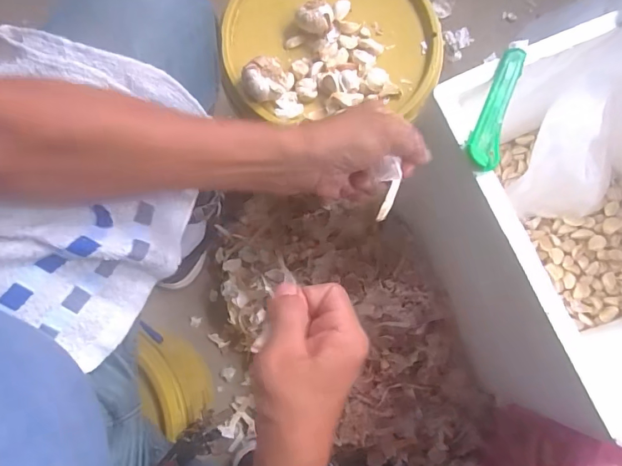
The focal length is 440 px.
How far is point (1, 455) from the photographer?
0.755 ft

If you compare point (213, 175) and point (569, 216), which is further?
point (569, 216)

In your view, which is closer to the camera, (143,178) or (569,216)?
(143,178)

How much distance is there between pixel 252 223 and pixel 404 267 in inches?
11.80

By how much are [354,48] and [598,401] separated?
469 millimetres

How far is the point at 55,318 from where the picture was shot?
362 millimetres

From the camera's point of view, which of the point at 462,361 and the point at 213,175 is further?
the point at 462,361

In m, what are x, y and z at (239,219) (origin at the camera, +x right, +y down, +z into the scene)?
(-0.133, -0.025, 0.821)

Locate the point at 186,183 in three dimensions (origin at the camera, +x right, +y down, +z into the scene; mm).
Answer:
(-99, -40, 352)

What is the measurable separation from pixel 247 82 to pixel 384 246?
0.319 metres

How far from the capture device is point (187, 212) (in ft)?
1.462

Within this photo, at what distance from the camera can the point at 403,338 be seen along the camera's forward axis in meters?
0.670

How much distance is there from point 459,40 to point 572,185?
41.4 centimetres

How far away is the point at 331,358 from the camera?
0.284 meters

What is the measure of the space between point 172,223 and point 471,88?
1.096 feet

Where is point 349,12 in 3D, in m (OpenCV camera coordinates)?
(0.050, -0.291, 0.584)

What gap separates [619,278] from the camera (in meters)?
0.701

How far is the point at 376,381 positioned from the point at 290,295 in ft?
1.390

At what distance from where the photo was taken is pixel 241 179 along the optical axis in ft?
1.184

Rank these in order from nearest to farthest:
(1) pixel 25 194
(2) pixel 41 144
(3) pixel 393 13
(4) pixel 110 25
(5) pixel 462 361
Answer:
(2) pixel 41 144
(1) pixel 25 194
(4) pixel 110 25
(3) pixel 393 13
(5) pixel 462 361

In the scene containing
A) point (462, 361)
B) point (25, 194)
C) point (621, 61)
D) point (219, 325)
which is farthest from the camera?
point (219, 325)

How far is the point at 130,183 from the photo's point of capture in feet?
1.115

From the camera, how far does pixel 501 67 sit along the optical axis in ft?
1.500
